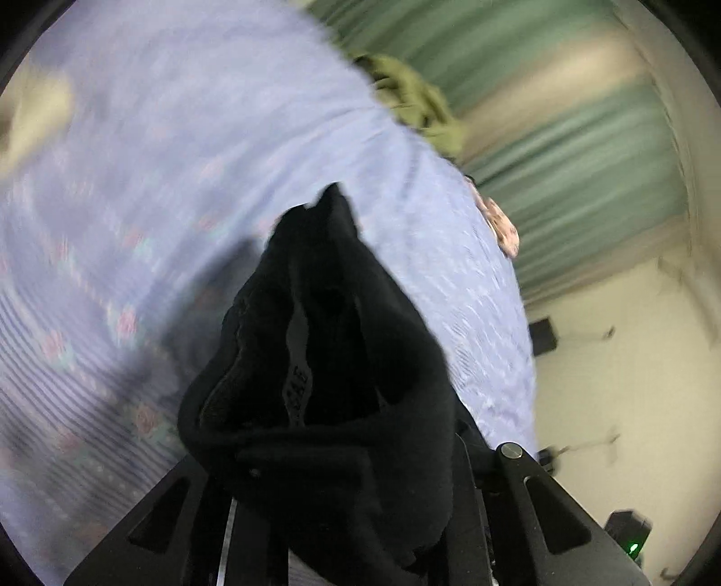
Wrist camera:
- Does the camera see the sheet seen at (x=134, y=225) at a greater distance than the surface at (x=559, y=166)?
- No
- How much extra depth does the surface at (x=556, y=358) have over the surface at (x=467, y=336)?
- 167 centimetres
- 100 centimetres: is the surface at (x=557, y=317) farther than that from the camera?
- Yes
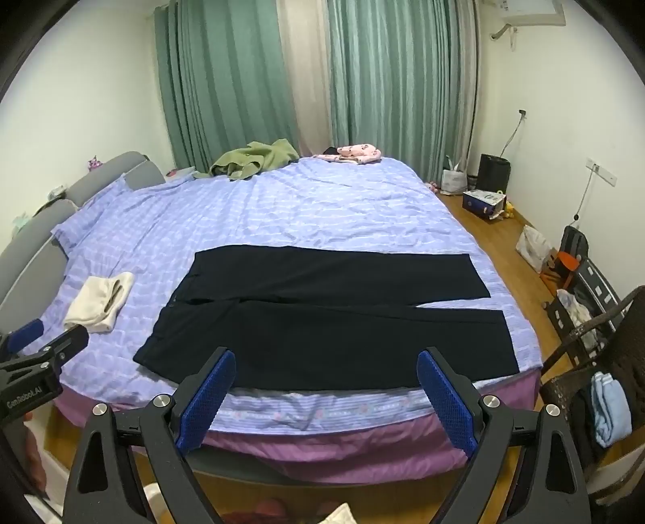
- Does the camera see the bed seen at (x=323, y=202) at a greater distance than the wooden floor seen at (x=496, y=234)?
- No
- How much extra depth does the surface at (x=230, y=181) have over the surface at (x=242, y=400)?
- 94 centimetres
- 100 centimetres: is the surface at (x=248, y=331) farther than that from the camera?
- No
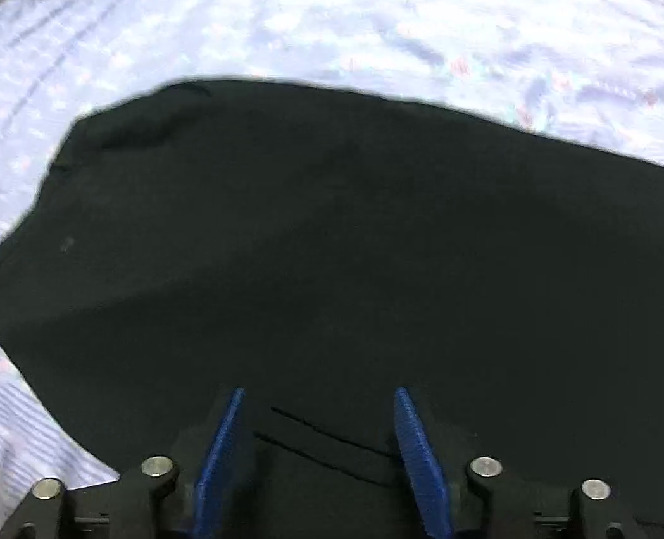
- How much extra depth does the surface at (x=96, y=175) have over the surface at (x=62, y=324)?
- 7 centimetres
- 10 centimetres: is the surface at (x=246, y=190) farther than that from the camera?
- Yes
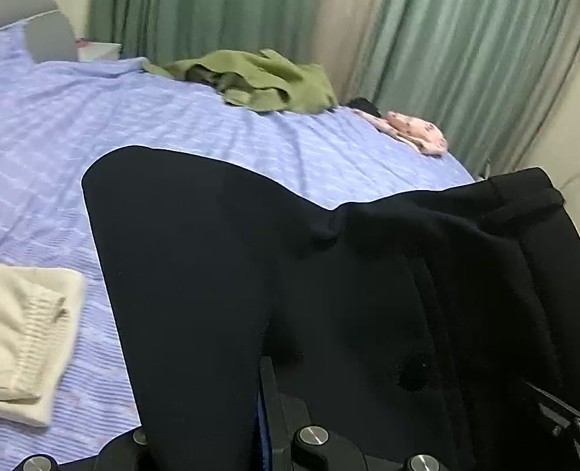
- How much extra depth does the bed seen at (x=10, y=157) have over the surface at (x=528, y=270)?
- 38 centimetres
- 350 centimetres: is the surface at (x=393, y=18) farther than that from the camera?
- No
